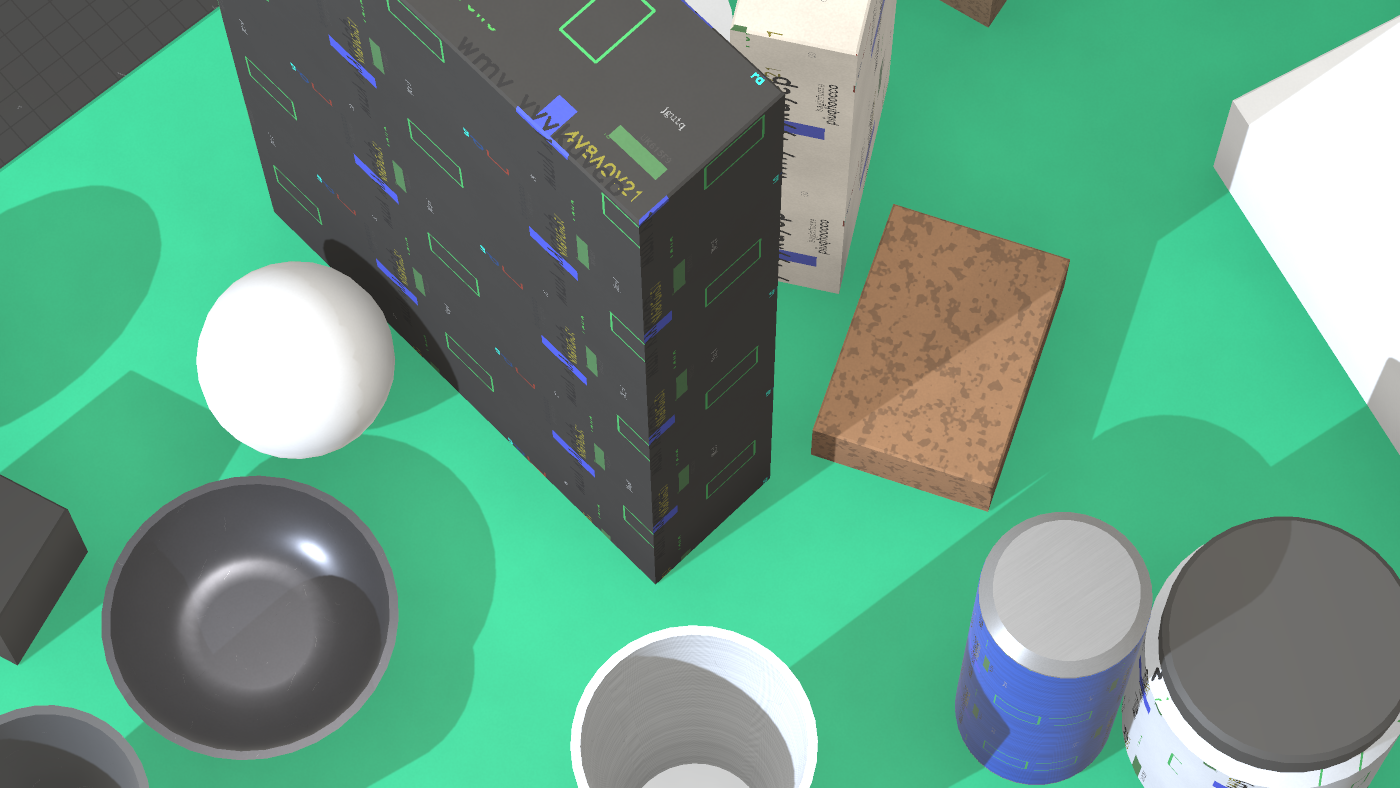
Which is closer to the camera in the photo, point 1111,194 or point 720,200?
point 720,200

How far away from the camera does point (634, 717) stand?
49.13 inches

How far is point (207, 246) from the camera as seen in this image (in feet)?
4.510

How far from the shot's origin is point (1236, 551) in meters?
1.227

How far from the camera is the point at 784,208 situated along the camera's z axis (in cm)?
130.8

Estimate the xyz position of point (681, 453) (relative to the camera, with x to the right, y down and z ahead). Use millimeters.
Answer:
(-6, 19, 1234)

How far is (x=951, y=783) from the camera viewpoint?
1305 millimetres

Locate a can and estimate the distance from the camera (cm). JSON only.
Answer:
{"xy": [1051, 646], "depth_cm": 118.2}

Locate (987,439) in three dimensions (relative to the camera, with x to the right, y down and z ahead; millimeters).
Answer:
(97, 15, 1320)

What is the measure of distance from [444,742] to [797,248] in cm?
20.6

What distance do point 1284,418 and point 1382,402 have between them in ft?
0.115

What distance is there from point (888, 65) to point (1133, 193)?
98 mm

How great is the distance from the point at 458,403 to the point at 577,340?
0.185m

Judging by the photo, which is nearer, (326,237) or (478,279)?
(478,279)

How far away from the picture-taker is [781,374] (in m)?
1.357

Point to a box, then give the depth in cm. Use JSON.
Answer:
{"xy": [821, 118], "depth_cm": 123.4}

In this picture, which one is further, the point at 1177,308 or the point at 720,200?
the point at 1177,308

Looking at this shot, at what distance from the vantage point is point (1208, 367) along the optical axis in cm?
135.7

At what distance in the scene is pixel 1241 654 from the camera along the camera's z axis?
121.5 centimetres
